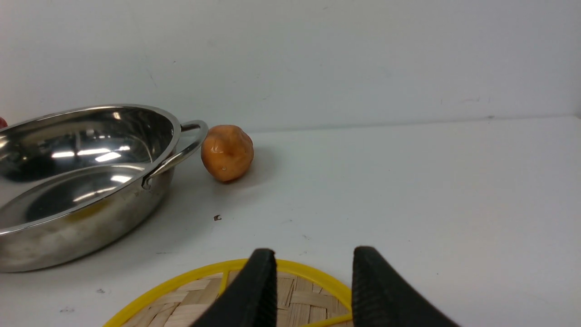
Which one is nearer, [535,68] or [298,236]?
[298,236]

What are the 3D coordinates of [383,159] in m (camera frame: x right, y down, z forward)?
(0.103, -0.014, 0.501)

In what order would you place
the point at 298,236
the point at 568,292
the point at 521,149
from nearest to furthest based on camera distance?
the point at 568,292 < the point at 298,236 < the point at 521,149

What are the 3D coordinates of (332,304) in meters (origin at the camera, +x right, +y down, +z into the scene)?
(0.024, 0.097, 0.300)

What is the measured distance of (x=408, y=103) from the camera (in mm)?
578

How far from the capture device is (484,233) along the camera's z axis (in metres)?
0.373

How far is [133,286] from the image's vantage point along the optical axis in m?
0.364

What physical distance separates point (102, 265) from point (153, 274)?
0.190ft

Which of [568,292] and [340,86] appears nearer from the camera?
[568,292]

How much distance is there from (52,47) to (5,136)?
14.6 centimetres

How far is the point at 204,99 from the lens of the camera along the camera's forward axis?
60.5cm

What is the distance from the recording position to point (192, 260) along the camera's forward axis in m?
0.384

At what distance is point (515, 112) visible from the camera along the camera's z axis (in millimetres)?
568

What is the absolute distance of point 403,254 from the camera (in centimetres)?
36.2

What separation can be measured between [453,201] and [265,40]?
0.314 m

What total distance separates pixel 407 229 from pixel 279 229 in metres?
0.124

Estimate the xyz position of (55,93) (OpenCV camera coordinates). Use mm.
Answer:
(-367, -116, 623)

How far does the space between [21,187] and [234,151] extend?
288 mm

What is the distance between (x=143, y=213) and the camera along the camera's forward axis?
1.369 ft

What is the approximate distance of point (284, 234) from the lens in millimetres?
401

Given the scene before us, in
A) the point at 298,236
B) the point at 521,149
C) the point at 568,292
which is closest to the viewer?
the point at 568,292

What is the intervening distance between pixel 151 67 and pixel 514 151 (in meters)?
0.487

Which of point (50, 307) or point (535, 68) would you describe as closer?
point (50, 307)
